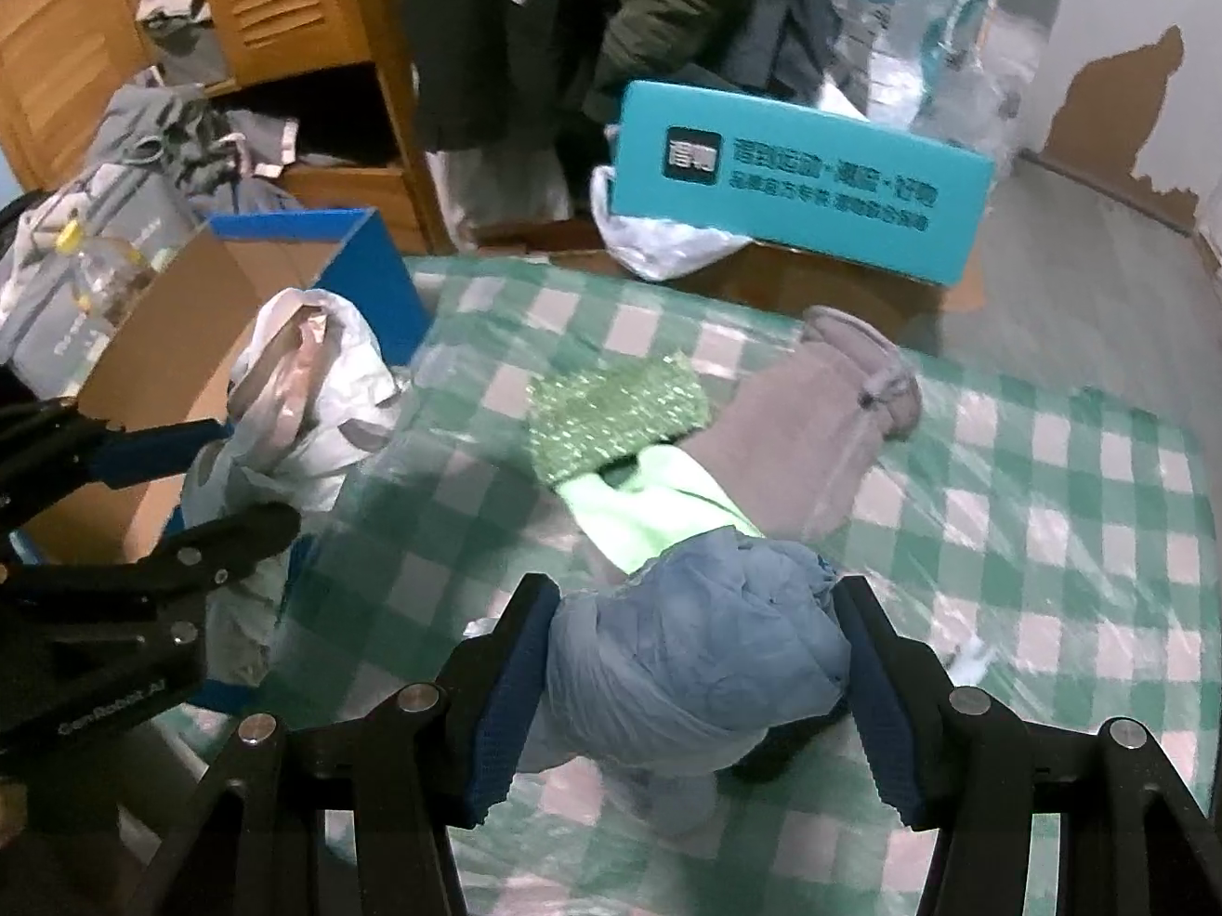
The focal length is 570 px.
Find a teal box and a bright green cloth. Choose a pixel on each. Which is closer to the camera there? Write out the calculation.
Teal box: pixel (793, 189), depth ≈ 47.4 cm
Bright green cloth: pixel (663, 514), depth ≈ 27.9 cm
Comparison: 27.9 < 47.4
Closer: bright green cloth
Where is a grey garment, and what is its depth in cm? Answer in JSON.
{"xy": [811, 439], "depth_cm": 30.2}
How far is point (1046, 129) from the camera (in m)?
1.16
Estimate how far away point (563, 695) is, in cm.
10.3
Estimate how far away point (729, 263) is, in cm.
55.1
